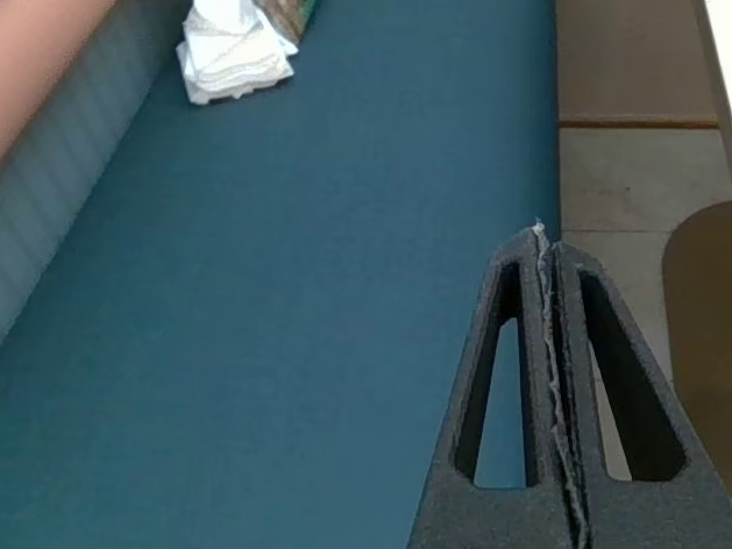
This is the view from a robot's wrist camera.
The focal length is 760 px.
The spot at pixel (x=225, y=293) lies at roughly 77.3 cm from the camera.
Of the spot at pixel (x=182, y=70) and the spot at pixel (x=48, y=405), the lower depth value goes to the spot at pixel (x=48, y=405).
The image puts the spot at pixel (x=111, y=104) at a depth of 96.9 cm.
